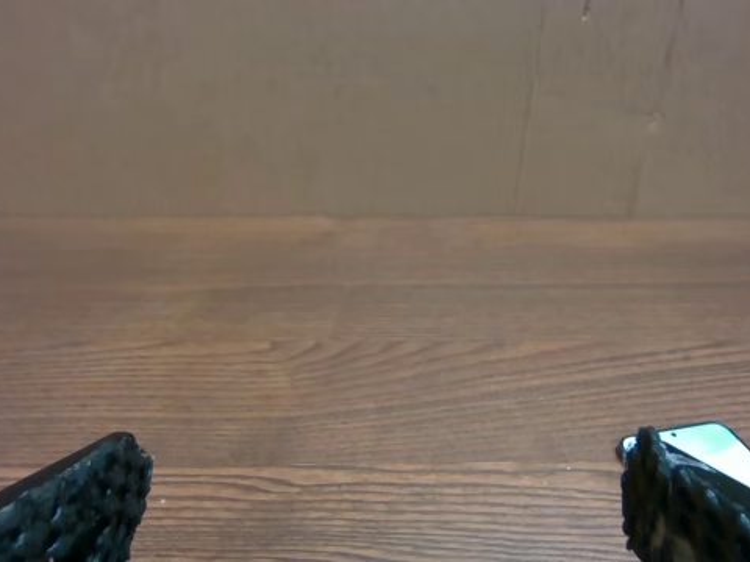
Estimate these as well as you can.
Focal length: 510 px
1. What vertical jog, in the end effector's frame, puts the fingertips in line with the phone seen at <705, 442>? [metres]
The TCP, moving up or down in the gripper's frame to center on the phone seen at <705, 442>, needs to go 0.152 metres down.
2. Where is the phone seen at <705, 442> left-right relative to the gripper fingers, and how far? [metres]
Roughly 0.193 metres right for the phone seen at <705, 442>.
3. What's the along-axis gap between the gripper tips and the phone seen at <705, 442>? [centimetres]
Roughly 16.3 centimetres.
